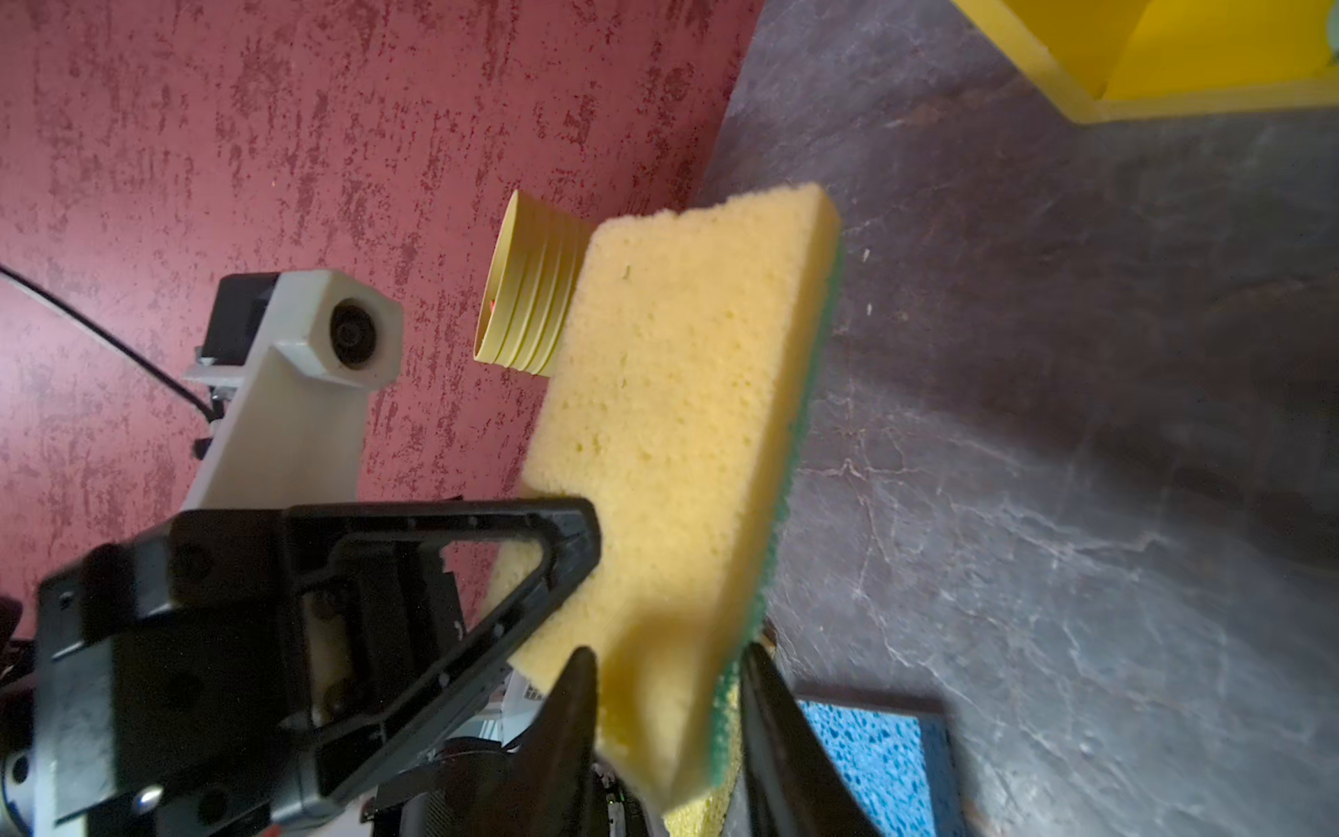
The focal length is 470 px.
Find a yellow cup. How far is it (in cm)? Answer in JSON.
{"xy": [541, 239], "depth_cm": 29.4}
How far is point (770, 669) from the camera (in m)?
0.084
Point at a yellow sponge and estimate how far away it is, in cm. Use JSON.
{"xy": [681, 367], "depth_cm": 11.4}
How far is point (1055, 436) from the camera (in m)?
0.153
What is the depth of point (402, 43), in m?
0.376
